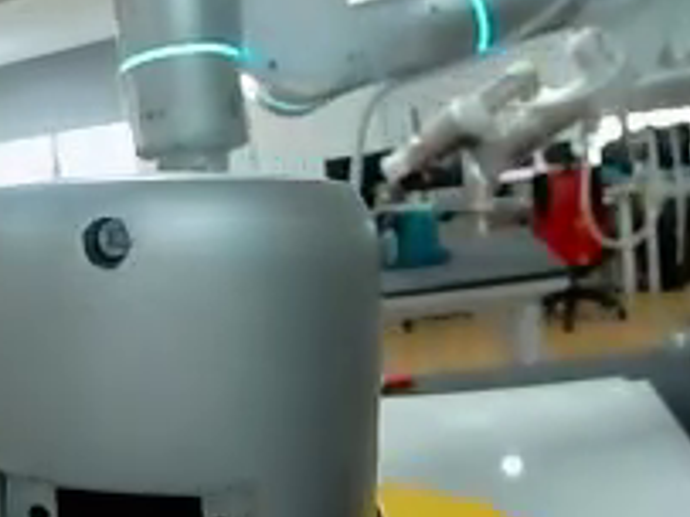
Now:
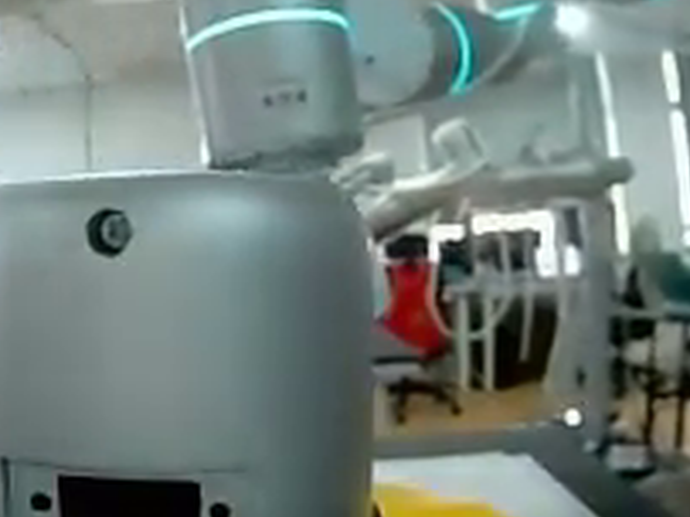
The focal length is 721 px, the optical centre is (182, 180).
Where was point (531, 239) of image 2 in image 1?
[683, 135]
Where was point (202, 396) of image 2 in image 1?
moved
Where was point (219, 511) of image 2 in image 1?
moved
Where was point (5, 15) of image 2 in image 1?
out of view
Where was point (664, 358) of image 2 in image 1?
out of view
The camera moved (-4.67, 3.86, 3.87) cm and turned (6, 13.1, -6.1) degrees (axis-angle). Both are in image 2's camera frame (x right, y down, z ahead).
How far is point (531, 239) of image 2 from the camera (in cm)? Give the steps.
Match in image 1: (683, 135)
Lens distortion: too large to triangulate
Depth by eye ≈ 452.3 cm
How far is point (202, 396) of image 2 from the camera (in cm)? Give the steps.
Match in image 1: it moved, so can't triangulate
Depth by eye ≈ 7.3 cm
